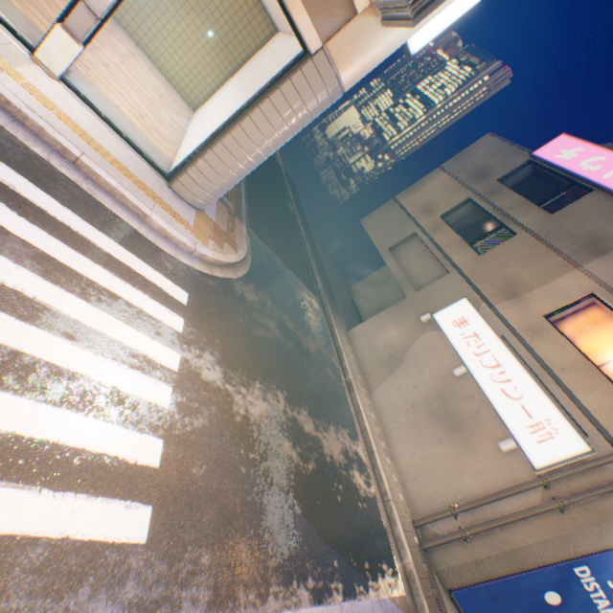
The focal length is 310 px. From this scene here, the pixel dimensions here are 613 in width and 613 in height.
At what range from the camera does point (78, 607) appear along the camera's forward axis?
255 cm

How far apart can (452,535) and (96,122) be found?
13.3 metres

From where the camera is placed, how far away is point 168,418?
4.24 m

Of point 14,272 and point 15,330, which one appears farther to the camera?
point 14,272

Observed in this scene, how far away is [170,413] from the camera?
4320 millimetres

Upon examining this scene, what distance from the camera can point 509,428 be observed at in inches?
362

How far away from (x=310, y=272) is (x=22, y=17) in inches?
489

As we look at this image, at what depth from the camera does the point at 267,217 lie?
1473 centimetres

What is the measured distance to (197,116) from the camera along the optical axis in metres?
12.0

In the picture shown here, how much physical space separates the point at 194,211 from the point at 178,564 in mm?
7116

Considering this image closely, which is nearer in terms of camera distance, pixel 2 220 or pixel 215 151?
pixel 2 220

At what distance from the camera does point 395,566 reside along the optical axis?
24.2 ft

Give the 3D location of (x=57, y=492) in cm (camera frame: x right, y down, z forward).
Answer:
(-230, 172, 283)

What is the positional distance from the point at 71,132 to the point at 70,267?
2.93 metres

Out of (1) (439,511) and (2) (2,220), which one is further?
(1) (439,511)

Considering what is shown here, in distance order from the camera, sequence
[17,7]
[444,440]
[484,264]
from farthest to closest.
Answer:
[484,264]
[444,440]
[17,7]

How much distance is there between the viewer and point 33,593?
2.39 meters

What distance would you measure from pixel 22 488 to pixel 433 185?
19774 millimetres

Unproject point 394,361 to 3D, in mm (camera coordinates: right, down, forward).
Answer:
(3679, 2312, 12867)

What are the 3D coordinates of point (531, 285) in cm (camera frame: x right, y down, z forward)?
(834, -76, 1138)

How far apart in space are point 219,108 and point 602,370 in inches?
558

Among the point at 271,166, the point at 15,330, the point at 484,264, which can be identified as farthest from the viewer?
the point at 271,166

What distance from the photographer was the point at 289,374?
8039mm
